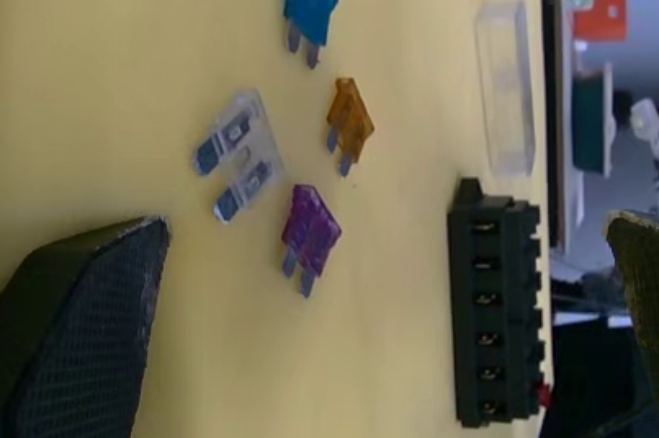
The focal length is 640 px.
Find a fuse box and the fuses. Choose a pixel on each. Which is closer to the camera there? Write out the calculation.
Fuse box: pixel (496, 316), depth ≈ 26.4 cm
Fuses: pixel (309, 236), depth ≈ 13.9 cm
Comparison: 13.9 < 26.4
Answer: fuses
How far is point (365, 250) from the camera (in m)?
0.177
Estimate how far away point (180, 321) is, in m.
0.101
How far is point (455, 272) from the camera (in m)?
0.264
